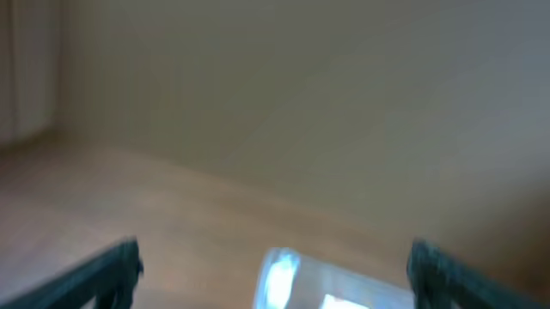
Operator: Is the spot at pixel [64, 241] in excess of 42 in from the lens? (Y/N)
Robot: N
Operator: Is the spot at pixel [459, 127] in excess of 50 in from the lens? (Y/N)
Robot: N
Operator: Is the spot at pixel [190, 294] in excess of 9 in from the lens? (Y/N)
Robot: Y
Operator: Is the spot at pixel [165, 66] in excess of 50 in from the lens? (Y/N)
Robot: N
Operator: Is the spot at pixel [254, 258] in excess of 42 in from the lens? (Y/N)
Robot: N
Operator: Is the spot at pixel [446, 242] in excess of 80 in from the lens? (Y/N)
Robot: N
